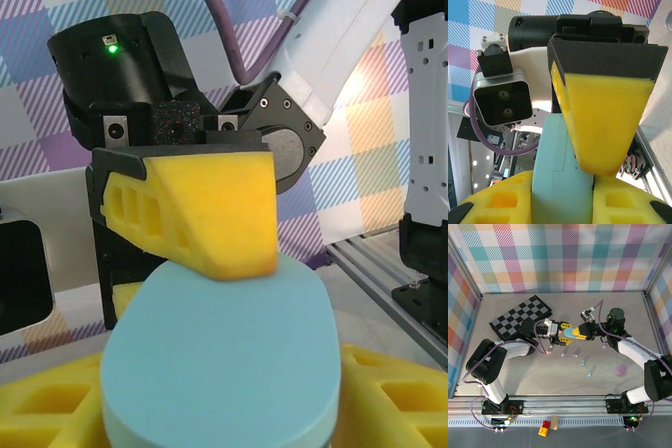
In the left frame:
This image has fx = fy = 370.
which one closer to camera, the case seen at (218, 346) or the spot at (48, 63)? The case seen at (218, 346)
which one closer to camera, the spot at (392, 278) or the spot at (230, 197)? The spot at (230, 197)
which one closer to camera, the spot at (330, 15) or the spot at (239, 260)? The spot at (239, 260)
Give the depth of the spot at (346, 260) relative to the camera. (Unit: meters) 0.654m
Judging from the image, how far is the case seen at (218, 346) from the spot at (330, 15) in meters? 0.260m
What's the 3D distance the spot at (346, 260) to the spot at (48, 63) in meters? 0.596m
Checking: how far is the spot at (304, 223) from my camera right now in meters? 0.712m
